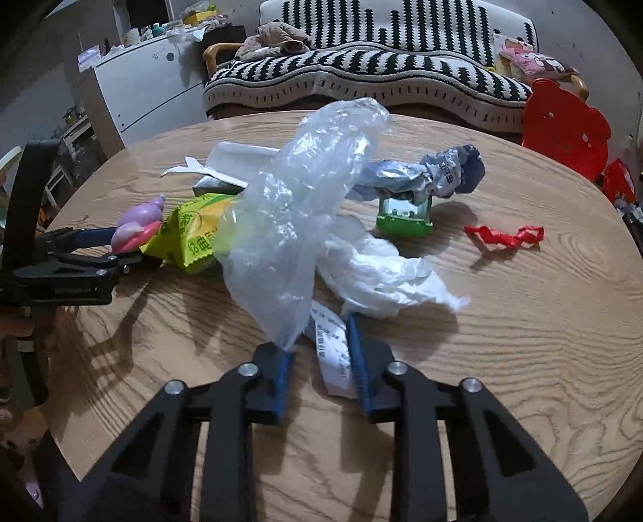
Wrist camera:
which one is more distant the red ribbon seen at <506, 237> or the white tissue seen at <385, 273>
Answer in a sentence. That's the red ribbon.
Range to the white printed paper slip seen at <333, 345>? Answer in a sentence. I'd say 108 mm.
Determine whether the crumpled blue wrapper seen at <437, 172> is positioned at a distance of less than 80 mm from the camera. No.
Which is more close to camera, the point at <313, 178> or the small green packet seen at <406, 212>? Answer in a sentence. That would be the point at <313, 178>.
How far into the scene is the point at <285, 230>, counting from the camera? Answer in a sentence. That's 99 mm.
what is distance of the point at <367, 78> to the camera
Answer in a sentence. It's about 652 mm away.
How much distance separates the camera from the point at <305, 90>? Answer in a sentence. The depth is 749 mm.
